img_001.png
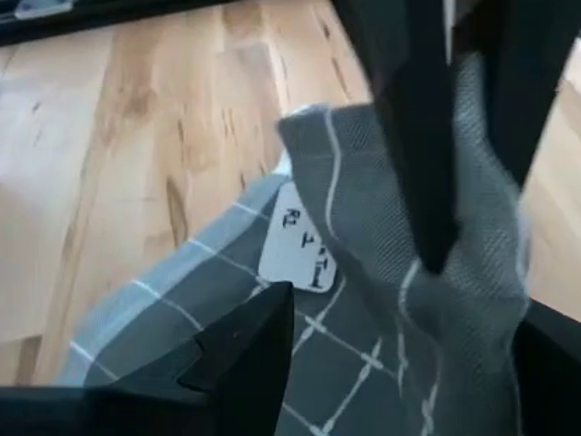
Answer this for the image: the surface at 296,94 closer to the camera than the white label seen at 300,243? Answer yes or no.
No.
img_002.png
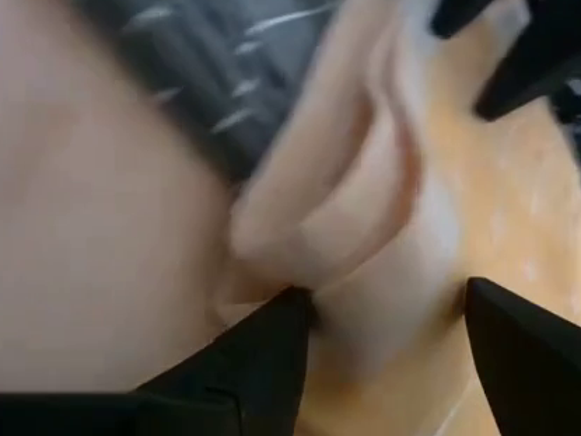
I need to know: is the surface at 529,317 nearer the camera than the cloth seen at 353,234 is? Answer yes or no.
Yes.
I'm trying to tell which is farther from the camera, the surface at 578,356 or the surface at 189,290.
surface at 189,290
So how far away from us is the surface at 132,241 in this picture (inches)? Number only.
4.2
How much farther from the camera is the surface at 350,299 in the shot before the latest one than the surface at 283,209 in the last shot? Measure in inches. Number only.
3.3
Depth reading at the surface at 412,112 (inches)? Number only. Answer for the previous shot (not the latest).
2.9
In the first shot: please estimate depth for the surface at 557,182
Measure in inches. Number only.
8.9
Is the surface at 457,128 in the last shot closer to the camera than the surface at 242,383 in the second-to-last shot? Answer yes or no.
No.
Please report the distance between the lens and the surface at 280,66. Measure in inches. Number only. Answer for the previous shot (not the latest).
13.8
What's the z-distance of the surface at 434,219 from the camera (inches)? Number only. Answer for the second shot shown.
4.5
